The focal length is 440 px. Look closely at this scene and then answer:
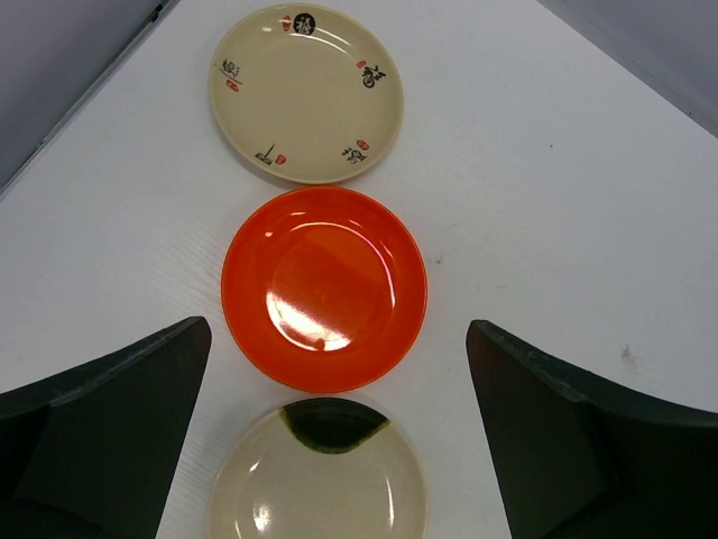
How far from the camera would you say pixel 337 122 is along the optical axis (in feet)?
1.163

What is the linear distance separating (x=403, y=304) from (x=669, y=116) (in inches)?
13.64

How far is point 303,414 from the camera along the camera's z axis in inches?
12.04

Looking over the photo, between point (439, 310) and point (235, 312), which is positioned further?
point (439, 310)

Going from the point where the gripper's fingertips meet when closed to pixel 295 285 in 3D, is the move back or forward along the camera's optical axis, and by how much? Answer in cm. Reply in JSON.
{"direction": "forward", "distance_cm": 17.9}

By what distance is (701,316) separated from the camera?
1.325 ft

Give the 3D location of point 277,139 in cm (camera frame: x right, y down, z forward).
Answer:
(-6.0, -10.7, 34.2)

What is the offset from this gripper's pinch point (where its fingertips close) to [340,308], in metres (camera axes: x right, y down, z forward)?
(-0.005, 0.007, 0.183)

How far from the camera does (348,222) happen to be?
0.342m

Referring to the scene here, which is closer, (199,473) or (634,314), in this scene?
(199,473)

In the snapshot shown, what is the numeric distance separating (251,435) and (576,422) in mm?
259

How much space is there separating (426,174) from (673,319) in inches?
10.41

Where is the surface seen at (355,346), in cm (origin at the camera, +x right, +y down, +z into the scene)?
(0.0, 5.2, 32.8)

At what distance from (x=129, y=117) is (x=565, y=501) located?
1.179 ft

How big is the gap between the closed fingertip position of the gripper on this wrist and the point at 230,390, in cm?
19.0

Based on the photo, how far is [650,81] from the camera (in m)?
0.444

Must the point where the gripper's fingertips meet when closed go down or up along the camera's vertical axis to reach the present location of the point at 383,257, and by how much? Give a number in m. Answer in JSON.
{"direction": "up", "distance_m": 0.032}

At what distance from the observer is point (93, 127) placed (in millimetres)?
319

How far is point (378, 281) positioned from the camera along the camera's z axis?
1.119ft

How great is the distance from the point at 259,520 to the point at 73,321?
185 mm

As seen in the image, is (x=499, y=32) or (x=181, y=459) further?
(x=499, y=32)

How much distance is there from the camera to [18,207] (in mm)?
301

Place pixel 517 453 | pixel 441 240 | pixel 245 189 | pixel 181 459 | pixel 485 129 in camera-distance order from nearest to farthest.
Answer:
pixel 517 453 → pixel 181 459 → pixel 245 189 → pixel 441 240 → pixel 485 129

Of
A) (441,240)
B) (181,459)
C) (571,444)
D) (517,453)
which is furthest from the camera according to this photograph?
(441,240)

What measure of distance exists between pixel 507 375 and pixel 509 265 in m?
0.276

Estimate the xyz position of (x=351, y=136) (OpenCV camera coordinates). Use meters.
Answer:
(-0.002, -0.113, 0.355)

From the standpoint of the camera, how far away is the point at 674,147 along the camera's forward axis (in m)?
0.430
